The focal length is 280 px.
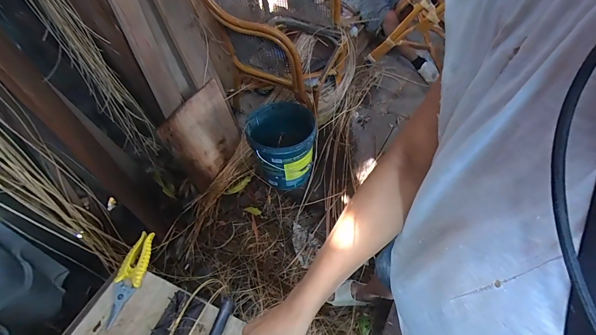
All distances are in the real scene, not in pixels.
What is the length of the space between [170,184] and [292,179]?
26.66 inches

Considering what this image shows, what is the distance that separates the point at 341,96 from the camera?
166.4 centimetres

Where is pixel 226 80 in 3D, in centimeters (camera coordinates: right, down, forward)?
(-36.6, -44.7, 146.0)

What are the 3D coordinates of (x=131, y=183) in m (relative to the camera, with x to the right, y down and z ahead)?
(-0.740, 0.071, 1.259)

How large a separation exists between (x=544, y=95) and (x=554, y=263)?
11.5 centimetres

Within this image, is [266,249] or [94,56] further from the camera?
[266,249]

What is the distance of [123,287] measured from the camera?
518 mm

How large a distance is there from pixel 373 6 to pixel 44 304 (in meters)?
2.085

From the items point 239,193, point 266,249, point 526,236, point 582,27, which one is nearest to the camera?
point 582,27

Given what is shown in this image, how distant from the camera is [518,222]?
219 millimetres

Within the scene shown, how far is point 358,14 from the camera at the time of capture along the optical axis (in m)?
1.659

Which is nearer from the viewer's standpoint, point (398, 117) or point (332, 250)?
point (332, 250)

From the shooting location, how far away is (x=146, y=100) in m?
1.188

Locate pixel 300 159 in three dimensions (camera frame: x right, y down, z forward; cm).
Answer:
(1.2, -3.3, 120.7)

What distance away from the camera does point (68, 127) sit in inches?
37.30

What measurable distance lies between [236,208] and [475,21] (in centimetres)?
134.0

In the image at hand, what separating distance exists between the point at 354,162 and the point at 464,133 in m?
1.193

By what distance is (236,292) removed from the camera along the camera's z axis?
1180 millimetres

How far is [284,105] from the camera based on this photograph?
1.300 meters

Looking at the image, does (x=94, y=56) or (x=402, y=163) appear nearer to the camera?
(x=402, y=163)

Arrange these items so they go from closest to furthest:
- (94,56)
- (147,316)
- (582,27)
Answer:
1. (582,27)
2. (147,316)
3. (94,56)

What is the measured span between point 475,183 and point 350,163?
118.3cm

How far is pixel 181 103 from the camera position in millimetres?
1293
